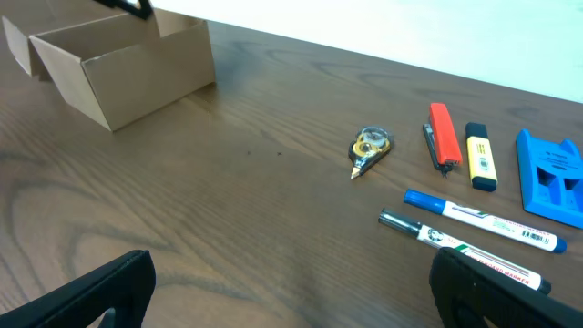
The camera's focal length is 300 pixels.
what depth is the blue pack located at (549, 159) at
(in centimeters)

32 cm from the camera.

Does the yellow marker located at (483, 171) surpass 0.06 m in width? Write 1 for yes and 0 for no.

0

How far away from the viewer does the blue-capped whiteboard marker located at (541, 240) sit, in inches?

Its depth is about 10 in.

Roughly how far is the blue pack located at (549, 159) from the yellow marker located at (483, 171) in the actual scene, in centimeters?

Around 7 cm, point to point.

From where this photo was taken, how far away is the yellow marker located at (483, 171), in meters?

The depth is 0.33 m.

